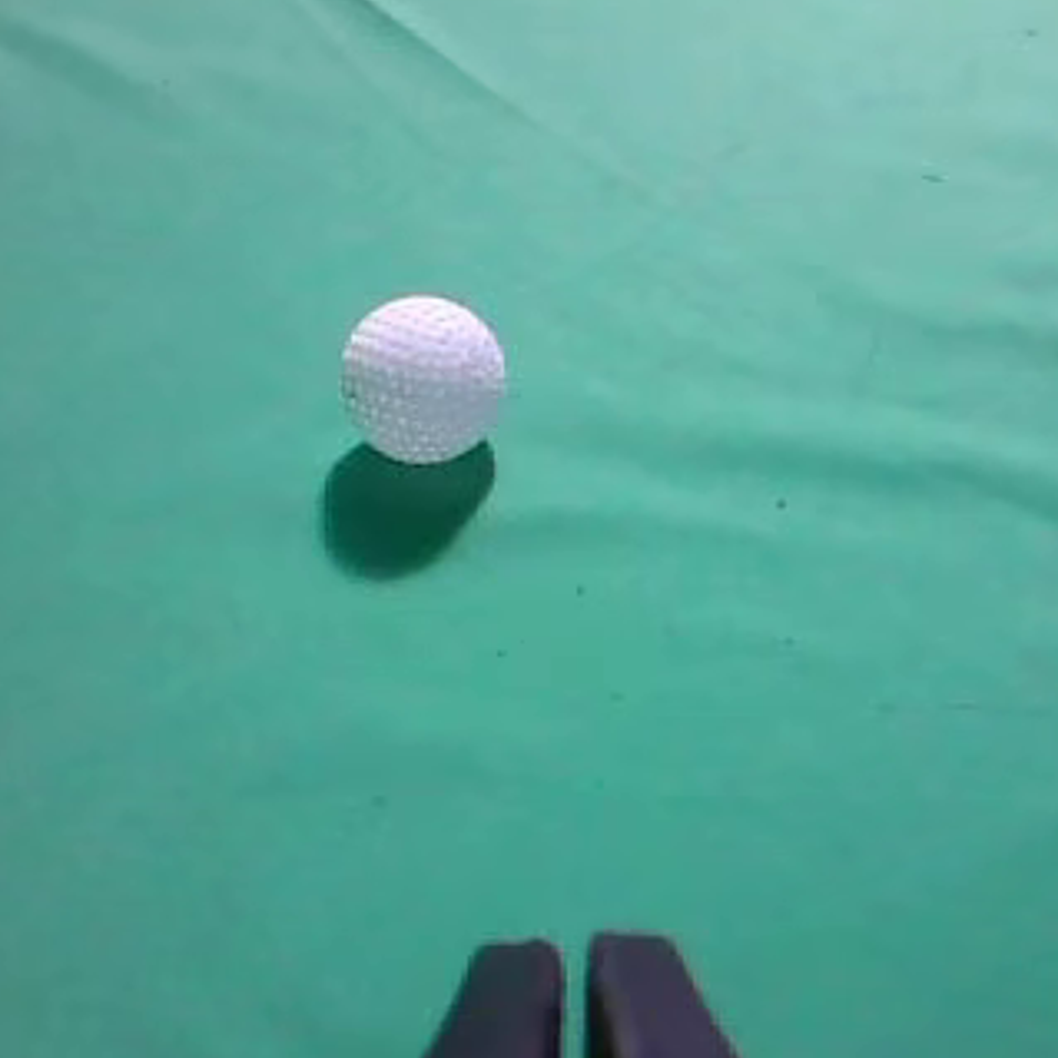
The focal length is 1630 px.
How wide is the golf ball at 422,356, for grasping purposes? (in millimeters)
I'd say 37 millimeters.
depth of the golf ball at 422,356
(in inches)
Roughly 14.7 inches from the viewpoint.
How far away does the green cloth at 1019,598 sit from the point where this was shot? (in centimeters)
Looks like 35.7 centimeters.
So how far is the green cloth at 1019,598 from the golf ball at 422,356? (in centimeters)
Roughly 14.4 centimeters in a straight line.
